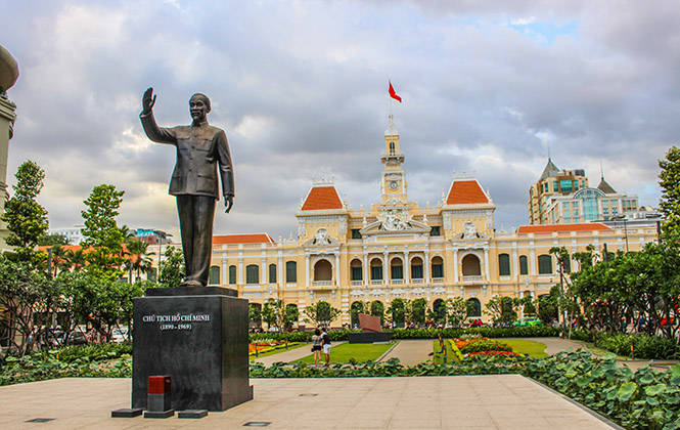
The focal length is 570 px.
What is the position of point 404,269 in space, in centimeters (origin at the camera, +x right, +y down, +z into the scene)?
(641, 545, 5697)

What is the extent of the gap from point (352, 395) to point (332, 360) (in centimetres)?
1361

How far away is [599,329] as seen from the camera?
30.4 m

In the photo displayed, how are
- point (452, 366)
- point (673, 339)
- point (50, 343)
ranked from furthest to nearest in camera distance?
1. point (50, 343)
2. point (673, 339)
3. point (452, 366)

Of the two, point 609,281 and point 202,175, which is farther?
point 609,281

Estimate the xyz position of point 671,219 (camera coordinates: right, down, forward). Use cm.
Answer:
(1515, 21, 2617)

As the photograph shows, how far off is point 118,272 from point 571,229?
44.3 meters

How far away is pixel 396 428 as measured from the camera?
7473 mm

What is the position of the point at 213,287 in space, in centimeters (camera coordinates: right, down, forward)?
(-210, 119, 948)

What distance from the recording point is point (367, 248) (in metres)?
57.6

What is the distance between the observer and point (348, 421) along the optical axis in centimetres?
797

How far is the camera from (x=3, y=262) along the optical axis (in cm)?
1939

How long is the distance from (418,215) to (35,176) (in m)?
40.0

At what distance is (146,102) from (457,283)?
48723 millimetres

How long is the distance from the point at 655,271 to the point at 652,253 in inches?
27.2

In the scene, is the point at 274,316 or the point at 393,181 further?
the point at 393,181

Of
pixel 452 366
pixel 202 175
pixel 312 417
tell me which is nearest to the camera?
pixel 312 417

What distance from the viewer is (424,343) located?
112ft

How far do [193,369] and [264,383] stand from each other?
4.41m

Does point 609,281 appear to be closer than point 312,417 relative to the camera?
No

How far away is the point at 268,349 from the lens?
1180 inches

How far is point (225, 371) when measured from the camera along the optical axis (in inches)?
345

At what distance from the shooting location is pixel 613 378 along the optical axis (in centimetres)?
880
